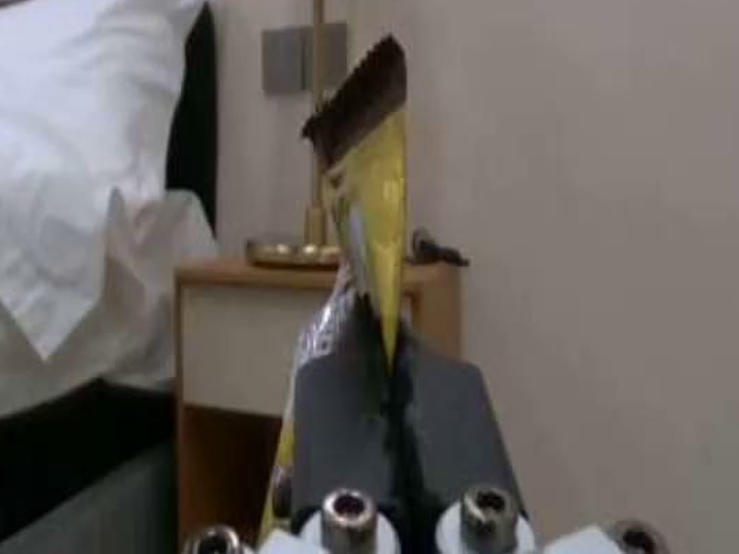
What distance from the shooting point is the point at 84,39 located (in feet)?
3.918

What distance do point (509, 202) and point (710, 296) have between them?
0.341 m

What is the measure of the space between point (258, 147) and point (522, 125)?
19.97 inches

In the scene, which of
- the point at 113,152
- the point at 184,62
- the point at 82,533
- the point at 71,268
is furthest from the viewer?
the point at 184,62

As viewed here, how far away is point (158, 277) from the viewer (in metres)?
1.139

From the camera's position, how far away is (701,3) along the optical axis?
1108 mm

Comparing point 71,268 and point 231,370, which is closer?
point 71,268

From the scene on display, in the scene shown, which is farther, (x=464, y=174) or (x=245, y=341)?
(x=464, y=174)

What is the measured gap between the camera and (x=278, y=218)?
1349mm

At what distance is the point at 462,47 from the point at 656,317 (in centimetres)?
47.9

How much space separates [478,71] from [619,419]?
0.517m

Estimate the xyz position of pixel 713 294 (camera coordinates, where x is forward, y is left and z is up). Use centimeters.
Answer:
(112.9, -55.2, -2.5)

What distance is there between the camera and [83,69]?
116.3 cm

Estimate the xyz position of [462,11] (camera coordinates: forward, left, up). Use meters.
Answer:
(1.221, -0.158, 0.346)

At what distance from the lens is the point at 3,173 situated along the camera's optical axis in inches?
29.91

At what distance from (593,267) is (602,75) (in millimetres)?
238

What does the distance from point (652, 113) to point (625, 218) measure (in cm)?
13.1

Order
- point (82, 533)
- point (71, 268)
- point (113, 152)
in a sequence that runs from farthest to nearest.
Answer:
point (113, 152) → point (82, 533) → point (71, 268)

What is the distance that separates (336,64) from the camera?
4.212ft

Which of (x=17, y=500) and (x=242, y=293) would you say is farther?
(x=242, y=293)

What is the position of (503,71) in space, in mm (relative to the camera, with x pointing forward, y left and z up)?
(1207, -228, 264)

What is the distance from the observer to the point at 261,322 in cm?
99.8

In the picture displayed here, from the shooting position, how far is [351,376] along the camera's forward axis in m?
0.124
